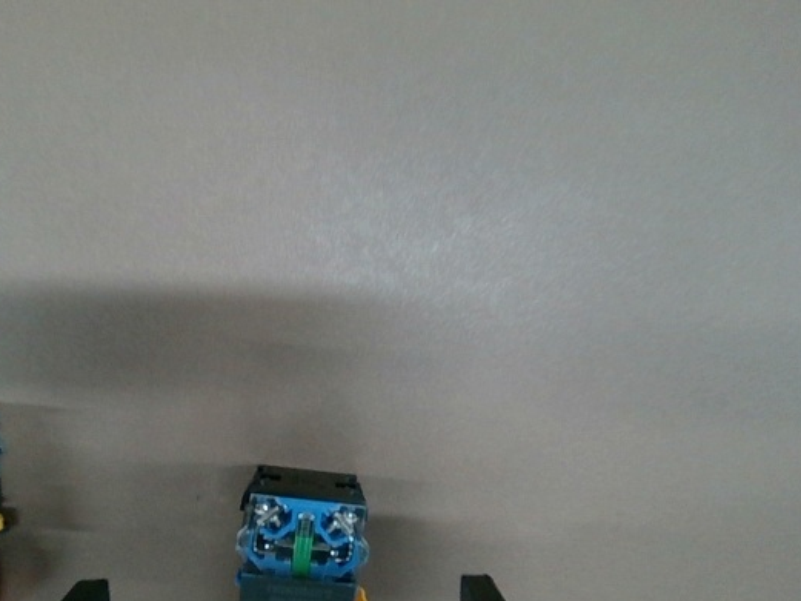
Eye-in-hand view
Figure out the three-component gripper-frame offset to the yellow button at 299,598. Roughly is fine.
Right by 0.00 meters, then down by 0.01 meters, then forward by 0.01 meters
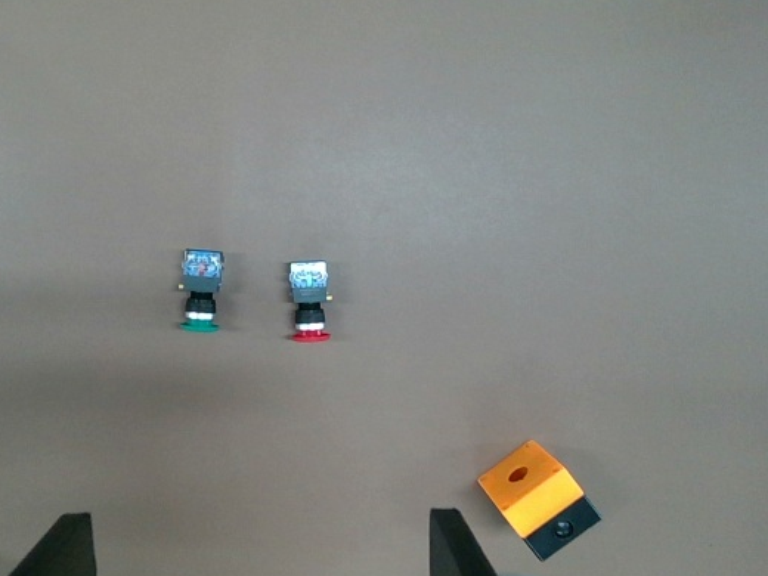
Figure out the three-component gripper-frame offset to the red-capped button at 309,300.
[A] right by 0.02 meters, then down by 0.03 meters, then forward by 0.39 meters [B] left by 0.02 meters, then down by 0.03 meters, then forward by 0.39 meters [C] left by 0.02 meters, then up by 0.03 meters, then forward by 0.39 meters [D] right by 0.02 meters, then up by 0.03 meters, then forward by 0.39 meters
[D]
